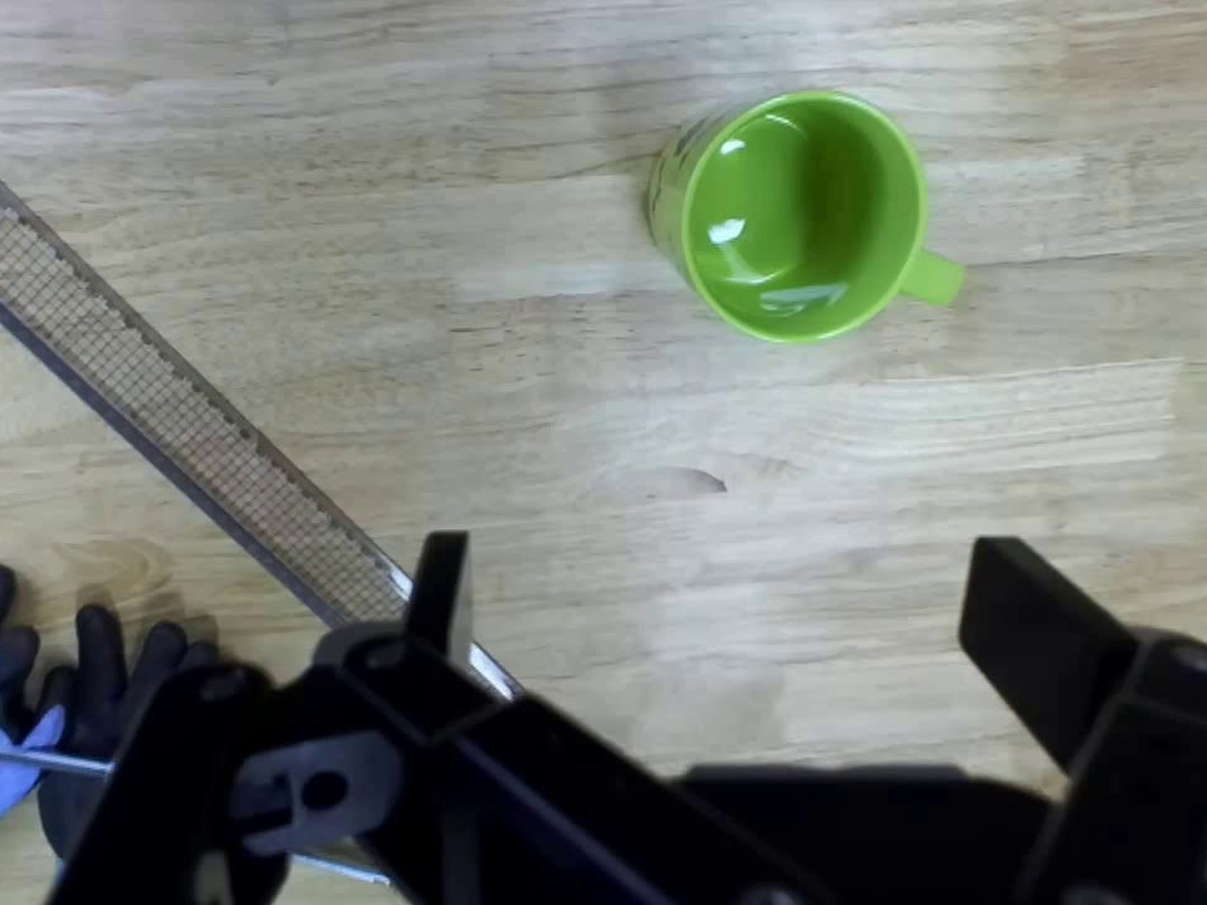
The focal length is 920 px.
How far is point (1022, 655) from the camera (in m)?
0.141
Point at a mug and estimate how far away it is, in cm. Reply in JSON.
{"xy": [811, 225], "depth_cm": 40.3}
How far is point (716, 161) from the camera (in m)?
0.394
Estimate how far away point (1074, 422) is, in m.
0.446
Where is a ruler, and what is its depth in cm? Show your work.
Position in the image: (55, 302)
Edge pixels: (30, 351), (99, 276)
Size in pixels = √((99 − 30)² + (351 − 276)²) = 102 px
Physical size ≈ 4.8 cm
Distance from the camera = focal length × physical size / size in pixels = 920 × 4.8 / 102 = 43.3 cm
